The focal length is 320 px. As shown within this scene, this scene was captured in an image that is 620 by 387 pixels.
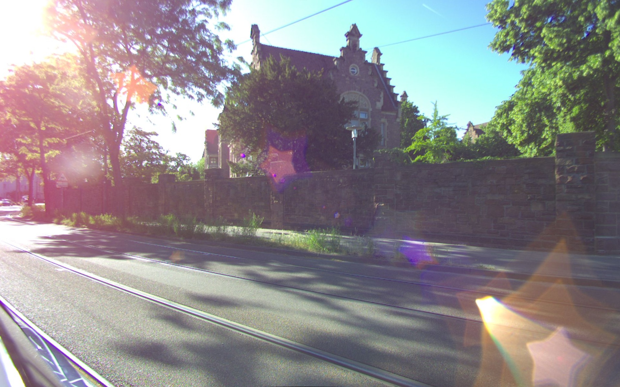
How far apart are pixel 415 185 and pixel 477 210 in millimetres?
1865

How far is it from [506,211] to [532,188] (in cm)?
80

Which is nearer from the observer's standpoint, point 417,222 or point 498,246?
point 498,246

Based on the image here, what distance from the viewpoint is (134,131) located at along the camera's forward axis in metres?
43.7

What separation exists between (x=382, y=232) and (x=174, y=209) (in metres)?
12.9

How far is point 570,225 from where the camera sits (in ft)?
24.7

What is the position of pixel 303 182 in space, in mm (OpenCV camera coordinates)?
(-61, -368, 12665)

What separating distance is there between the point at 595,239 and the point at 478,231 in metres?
2.39

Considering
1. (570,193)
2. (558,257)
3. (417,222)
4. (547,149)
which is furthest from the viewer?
(547,149)

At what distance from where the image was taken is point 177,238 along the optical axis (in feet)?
38.2

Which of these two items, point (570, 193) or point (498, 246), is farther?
point (498, 246)

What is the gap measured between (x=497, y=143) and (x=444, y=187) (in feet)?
225

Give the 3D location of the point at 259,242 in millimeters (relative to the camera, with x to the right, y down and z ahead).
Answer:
(-1416, 1505, 9952)

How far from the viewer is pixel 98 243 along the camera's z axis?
11.5 metres

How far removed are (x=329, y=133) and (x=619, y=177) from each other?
1169 cm

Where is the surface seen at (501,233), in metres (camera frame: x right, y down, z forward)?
(5.17, 1.07, 8.48)

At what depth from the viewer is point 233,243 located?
10.0 meters

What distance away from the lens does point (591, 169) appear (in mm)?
7304

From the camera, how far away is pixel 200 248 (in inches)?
397

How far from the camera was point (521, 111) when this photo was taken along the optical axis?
1474 cm

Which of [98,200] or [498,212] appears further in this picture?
[98,200]

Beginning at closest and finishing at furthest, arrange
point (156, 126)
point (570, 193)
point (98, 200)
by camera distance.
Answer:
point (570, 193) → point (156, 126) → point (98, 200)

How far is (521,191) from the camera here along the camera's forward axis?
324 inches
